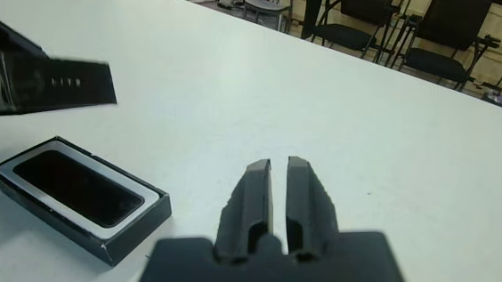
To grasp the box seen at (x=109, y=242), what opening width is needed in cm? Reply in plain English.
A grasp on the box seen at (x=109, y=242) requires a jaw opening of about 5.2 cm.
